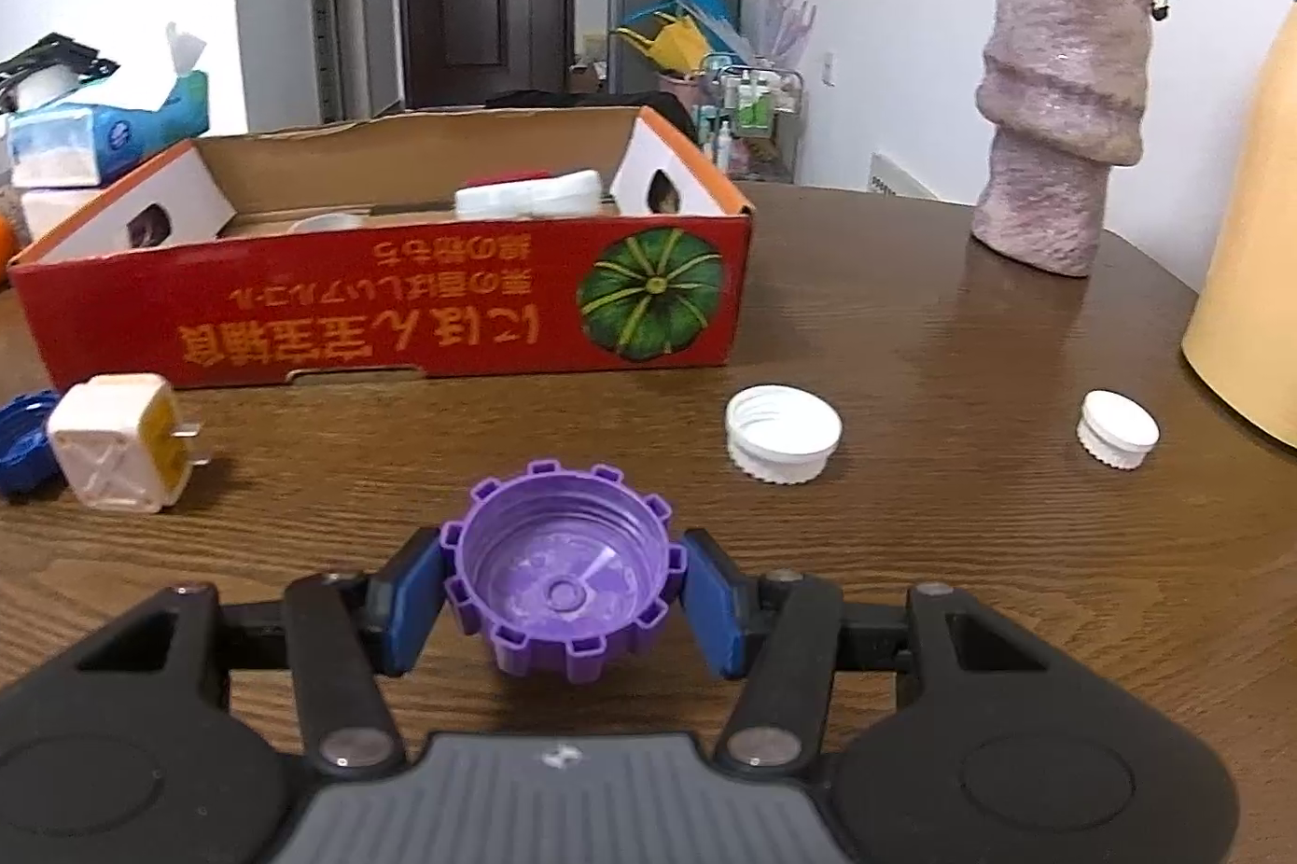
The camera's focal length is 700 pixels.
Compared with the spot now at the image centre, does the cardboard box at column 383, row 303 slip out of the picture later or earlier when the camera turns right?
Earlier.
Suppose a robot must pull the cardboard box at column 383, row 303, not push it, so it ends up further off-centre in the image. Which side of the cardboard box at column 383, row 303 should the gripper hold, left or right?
Left.
